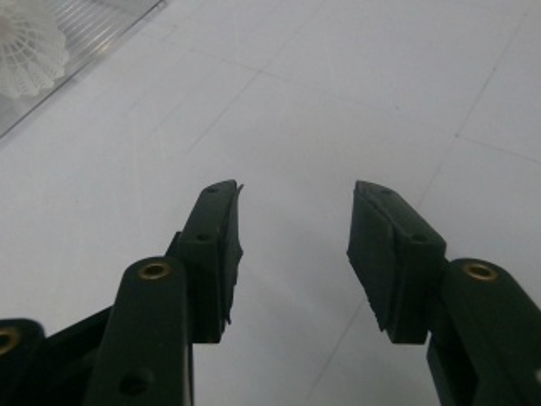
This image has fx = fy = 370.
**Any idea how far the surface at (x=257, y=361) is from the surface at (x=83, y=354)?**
90mm

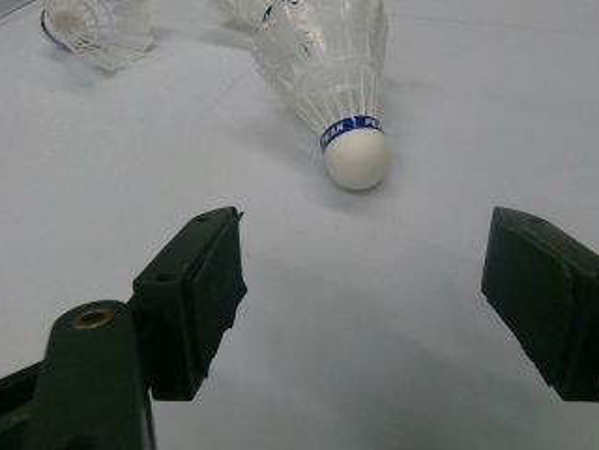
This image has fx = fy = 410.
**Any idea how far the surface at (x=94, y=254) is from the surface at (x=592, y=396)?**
167mm

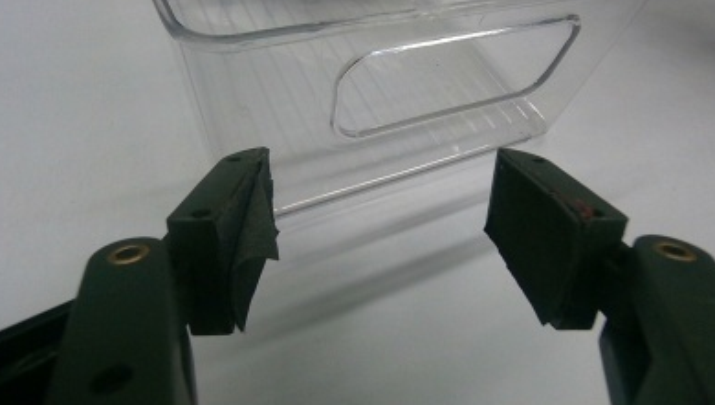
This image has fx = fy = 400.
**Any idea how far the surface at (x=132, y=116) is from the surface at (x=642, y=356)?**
188mm

